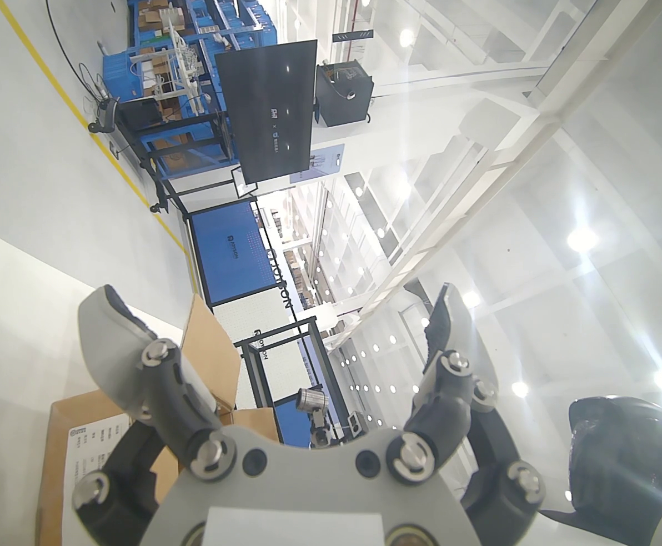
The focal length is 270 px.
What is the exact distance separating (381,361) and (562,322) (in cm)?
340.1

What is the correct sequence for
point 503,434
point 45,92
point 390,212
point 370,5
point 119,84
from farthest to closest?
1. point 390,212
2. point 370,5
3. point 119,84
4. point 45,92
5. point 503,434

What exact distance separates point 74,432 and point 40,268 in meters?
0.243

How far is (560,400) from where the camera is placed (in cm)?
395.7

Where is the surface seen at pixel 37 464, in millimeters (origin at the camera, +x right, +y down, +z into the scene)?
(-309, 202, 227)

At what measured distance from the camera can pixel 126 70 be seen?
2.121 meters

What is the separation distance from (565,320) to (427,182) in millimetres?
2914

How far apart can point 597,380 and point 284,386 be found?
422.6 cm

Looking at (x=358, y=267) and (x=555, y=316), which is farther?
(x=358, y=267)

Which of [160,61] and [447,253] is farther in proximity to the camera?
[447,253]

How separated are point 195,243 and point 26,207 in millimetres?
2637

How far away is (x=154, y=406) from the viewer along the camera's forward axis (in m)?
0.069

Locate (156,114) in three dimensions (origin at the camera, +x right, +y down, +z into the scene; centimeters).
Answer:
(-154.9, -141.8, 220.2)

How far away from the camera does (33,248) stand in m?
1.016

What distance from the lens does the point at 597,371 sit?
11.631ft

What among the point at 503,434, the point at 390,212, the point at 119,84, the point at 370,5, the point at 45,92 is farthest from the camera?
the point at 390,212

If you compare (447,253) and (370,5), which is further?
(447,253)

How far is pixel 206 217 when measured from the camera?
3764 millimetres

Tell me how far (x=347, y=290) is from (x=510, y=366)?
3.303 metres

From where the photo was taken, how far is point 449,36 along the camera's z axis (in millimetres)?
2937

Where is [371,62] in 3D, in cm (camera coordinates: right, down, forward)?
(56.3, -291.2, 362.8)

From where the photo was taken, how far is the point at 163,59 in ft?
7.821

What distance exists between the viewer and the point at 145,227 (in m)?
2.303
